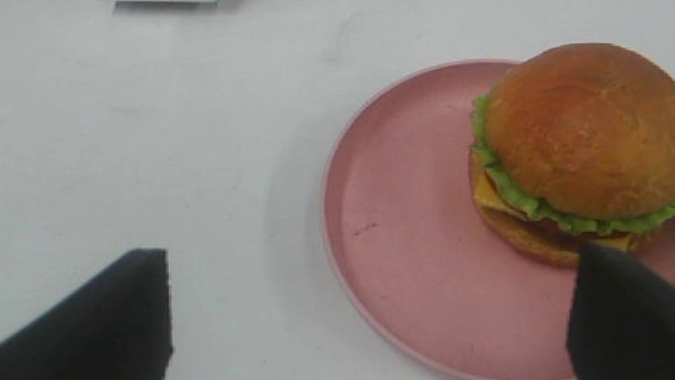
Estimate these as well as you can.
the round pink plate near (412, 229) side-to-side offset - 0.030 meters right
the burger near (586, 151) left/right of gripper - right
